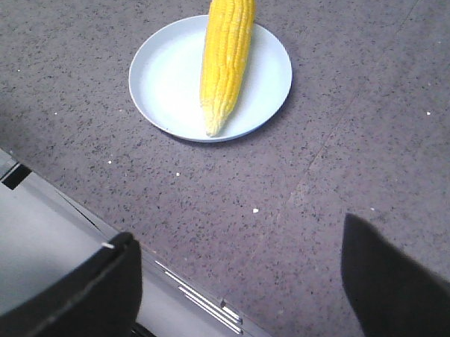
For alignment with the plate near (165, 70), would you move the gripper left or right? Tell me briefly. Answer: left
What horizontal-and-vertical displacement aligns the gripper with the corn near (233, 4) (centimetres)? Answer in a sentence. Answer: I'd say 0.9 centimeters to the left and 8.4 centimeters up.
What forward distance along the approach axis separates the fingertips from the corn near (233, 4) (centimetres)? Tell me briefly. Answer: About 34.2 centimeters, forward only.
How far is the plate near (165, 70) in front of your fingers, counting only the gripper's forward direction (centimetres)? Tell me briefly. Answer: Approx. 34.9 centimeters.
